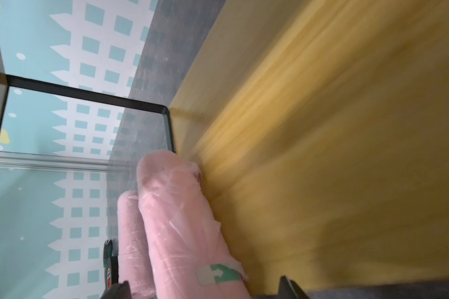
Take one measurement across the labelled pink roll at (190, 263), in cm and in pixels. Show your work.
True size ≈ 4.8 cm
Endpoints: (153, 271), (231, 256)
Size in pixels = √((231 − 153)² + (271 − 256)²) = 79 px
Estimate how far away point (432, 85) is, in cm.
7.4
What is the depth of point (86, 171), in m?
0.780
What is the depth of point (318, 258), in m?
0.106
